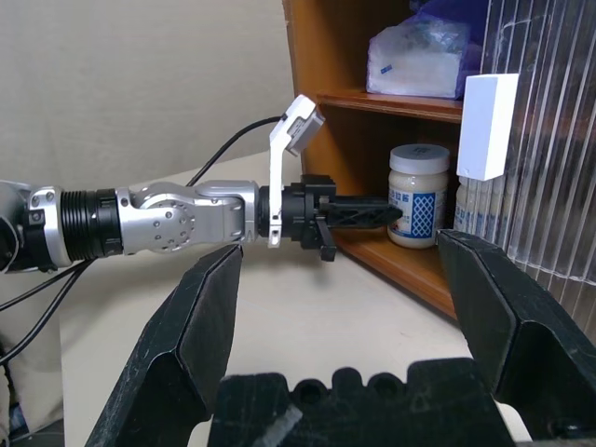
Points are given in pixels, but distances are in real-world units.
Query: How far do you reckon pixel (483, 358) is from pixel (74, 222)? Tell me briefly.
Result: Straight-line distance, pixel (483, 358) to pixel (74, 222): 27.3 cm.
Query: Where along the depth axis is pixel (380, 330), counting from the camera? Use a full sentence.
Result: The camera is separated from pixel (380, 330) by 27.7 cm.
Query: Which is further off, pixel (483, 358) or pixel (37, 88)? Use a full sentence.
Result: Of pixel (483, 358) and pixel (37, 88), the more distant from the viewpoint is pixel (37, 88).
